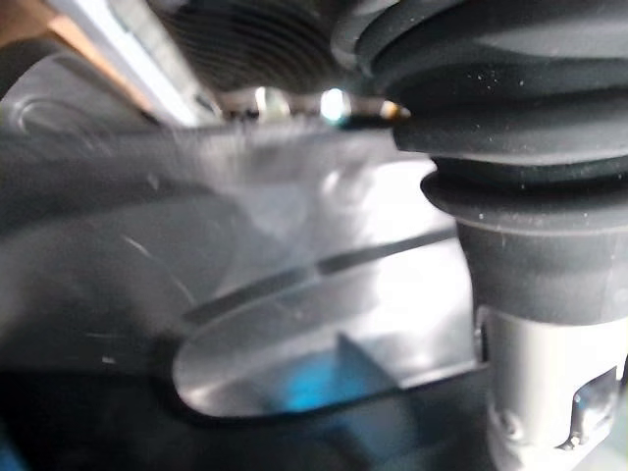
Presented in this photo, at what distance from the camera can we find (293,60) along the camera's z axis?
8.7 cm

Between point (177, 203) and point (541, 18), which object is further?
point (177, 203)

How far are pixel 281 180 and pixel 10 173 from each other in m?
0.08

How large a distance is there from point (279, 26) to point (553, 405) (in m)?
0.12

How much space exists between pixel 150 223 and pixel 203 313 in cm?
4.0

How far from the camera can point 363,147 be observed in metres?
0.11

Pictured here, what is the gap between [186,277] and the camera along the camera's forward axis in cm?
11.1

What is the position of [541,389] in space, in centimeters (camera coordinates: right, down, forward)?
(4.8, 3.2, 6.6)

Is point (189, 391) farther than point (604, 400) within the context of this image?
Yes

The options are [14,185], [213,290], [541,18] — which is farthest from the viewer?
[213,290]

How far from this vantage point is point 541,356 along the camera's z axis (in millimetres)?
62

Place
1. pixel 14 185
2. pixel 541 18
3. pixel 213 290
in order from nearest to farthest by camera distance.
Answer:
pixel 541 18
pixel 14 185
pixel 213 290

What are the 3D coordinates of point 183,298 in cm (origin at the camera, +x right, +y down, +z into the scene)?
(-5.3, 2.1, 11.3)

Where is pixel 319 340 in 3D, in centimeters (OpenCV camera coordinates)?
(-0.1, 4.3, 13.3)

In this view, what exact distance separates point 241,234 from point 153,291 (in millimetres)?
39

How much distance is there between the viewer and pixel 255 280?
0.12 m

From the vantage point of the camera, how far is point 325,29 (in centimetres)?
6.4

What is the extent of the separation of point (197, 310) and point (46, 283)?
4.7 cm

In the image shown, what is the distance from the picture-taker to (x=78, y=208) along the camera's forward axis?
0.09m

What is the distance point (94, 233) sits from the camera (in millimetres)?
98

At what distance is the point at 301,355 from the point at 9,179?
11.6cm

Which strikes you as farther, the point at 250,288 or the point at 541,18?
the point at 250,288

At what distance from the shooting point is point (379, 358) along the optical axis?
14.5 cm
